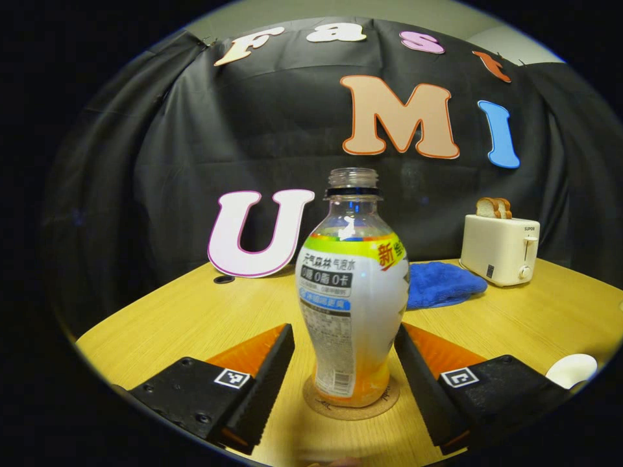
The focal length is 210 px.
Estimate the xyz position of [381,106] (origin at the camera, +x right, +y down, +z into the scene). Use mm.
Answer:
(191, -439, 490)

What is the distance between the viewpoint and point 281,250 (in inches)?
20.37

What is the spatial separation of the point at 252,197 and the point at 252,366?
0.55 meters

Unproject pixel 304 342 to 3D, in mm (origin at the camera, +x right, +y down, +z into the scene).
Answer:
(-15, 158, 234)

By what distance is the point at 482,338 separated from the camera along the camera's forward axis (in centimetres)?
16.6

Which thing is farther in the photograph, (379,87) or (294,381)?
(379,87)

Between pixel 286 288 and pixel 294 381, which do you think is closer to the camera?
pixel 294 381

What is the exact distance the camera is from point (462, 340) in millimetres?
177

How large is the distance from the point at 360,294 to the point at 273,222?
1.769 ft

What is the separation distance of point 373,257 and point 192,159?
708 millimetres

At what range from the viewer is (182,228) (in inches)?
23.56

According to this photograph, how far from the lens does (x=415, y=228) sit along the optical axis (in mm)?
557

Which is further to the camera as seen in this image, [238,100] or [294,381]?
[238,100]

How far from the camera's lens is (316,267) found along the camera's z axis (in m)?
0.09

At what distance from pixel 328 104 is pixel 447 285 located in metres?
0.63

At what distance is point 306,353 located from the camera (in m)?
0.21

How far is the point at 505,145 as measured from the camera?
399mm

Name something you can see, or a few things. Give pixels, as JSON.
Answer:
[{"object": "coaster", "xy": [352, 406]}, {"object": "water bottle", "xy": [352, 305]}]
